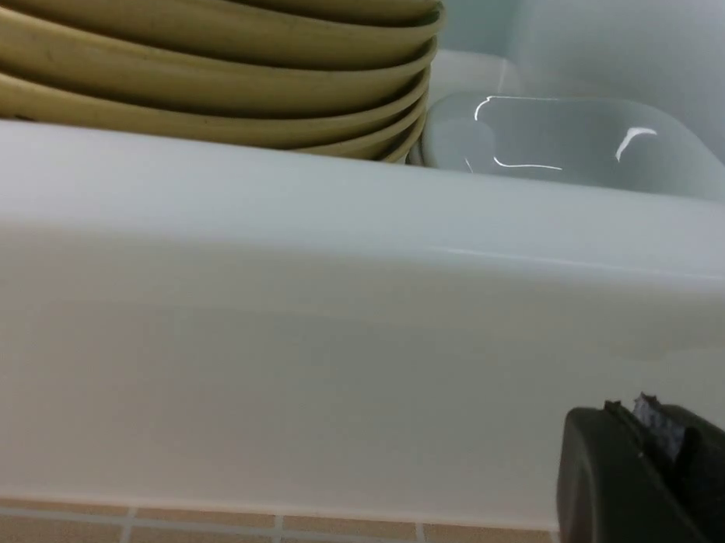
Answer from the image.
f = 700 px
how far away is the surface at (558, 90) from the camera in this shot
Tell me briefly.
Looks like 48.4 cm.

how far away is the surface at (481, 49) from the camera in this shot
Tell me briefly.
Looks like 57.6 cm.

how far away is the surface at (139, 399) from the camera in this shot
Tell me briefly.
Looks like 16.9 cm.

